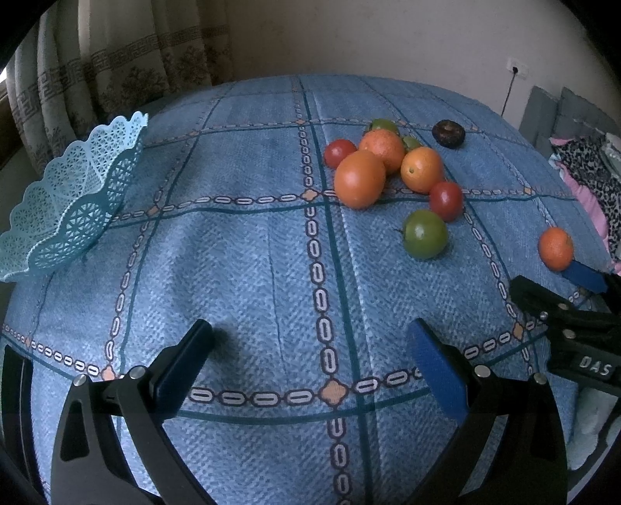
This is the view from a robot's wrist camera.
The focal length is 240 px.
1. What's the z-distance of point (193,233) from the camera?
146 mm
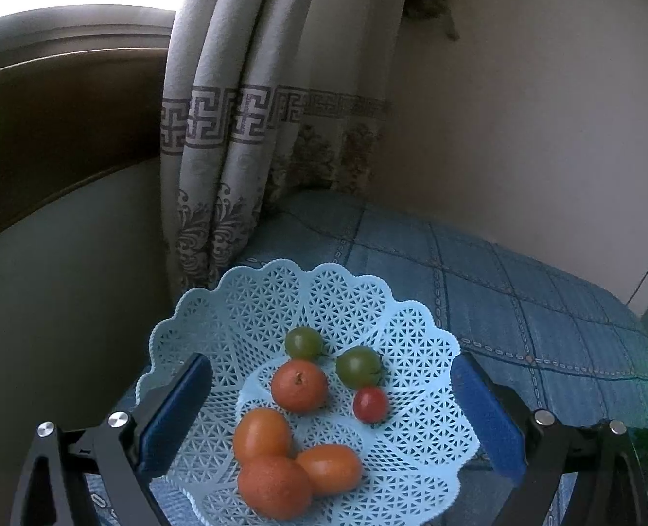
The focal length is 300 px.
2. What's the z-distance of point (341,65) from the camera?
450 mm
